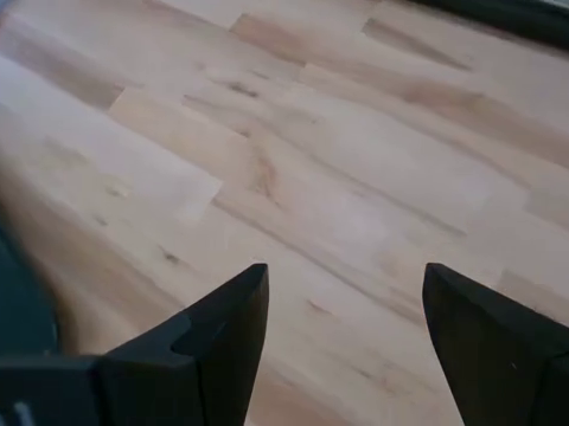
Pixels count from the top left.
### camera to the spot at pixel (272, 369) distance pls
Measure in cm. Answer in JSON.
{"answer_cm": 26.4}

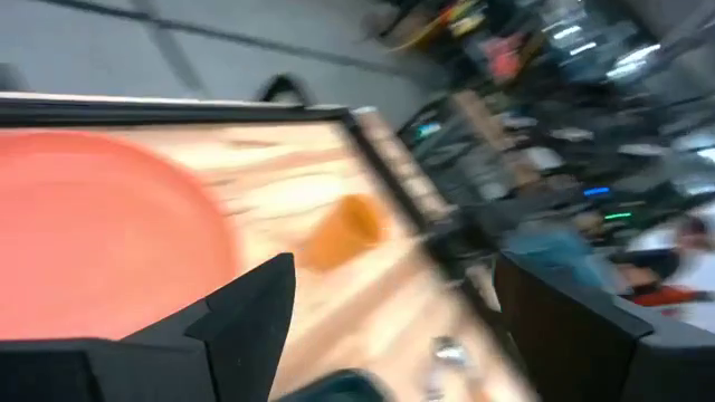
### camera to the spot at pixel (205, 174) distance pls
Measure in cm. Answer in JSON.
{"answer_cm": 46.9}

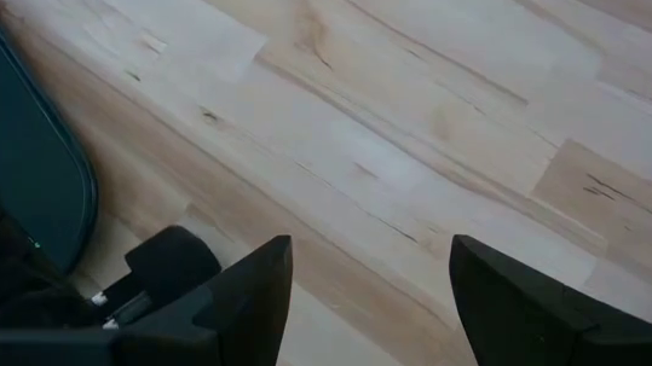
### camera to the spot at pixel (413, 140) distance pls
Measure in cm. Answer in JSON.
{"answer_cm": 26.4}

